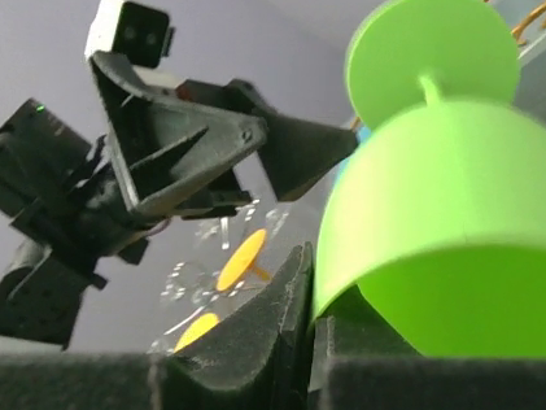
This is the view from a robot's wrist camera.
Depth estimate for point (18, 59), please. approx. 85.6 centimeters
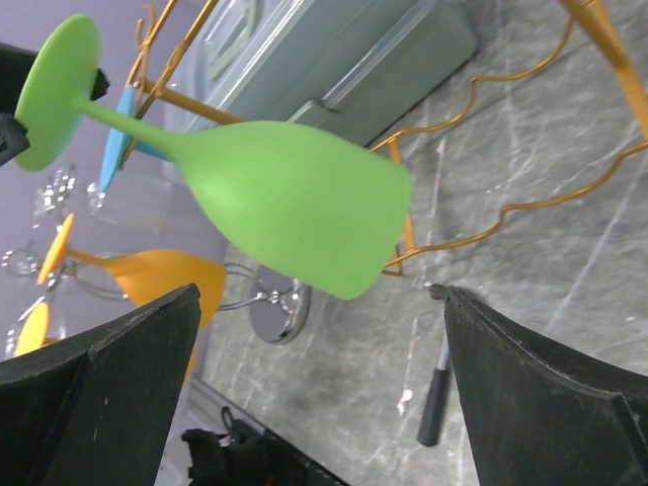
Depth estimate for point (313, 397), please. approx. 61.1 centimeters
